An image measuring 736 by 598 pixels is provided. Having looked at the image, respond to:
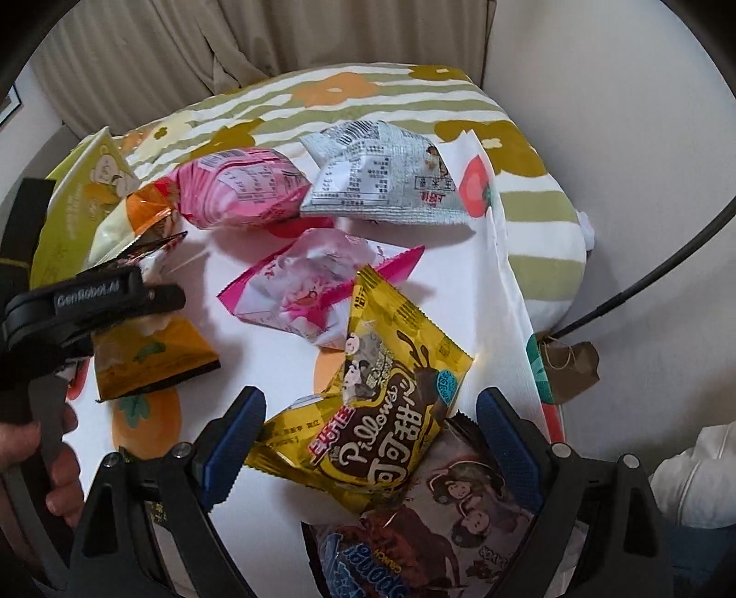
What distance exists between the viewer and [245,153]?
0.147m

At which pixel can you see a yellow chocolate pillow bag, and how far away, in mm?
(387, 405), 106 mm

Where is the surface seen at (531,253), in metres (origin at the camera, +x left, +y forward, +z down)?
(-0.254, 0.382, -0.094)

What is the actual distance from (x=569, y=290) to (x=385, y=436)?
0.453 m

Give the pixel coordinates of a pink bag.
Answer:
(239, 189)

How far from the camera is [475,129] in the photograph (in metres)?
0.505

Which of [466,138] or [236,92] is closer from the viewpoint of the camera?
[466,138]

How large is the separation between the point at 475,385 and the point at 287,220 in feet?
0.575

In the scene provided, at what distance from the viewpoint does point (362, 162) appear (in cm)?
14.1

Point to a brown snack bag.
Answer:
(442, 520)

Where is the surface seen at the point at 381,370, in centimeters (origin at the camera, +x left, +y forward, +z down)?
(-0.5, 11.1, 2.3)

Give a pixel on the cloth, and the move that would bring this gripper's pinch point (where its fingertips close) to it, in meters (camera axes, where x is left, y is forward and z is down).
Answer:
[502, 295], offset (-0.064, -0.001, -0.045)

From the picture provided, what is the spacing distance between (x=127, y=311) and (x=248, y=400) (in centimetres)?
9.0

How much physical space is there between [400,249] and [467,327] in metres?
0.063

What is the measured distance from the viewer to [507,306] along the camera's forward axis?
12.3 centimetres

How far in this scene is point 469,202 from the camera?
0.191 meters

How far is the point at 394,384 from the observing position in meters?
0.112

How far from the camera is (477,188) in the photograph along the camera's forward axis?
191 mm

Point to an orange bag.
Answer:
(152,359)

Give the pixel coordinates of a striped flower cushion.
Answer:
(368, 97)

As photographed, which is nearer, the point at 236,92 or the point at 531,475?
the point at 531,475

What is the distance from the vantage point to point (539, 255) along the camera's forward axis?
380 millimetres

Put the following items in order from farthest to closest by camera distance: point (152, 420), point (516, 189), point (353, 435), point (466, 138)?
point (516, 189)
point (466, 138)
point (152, 420)
point (353, 435)
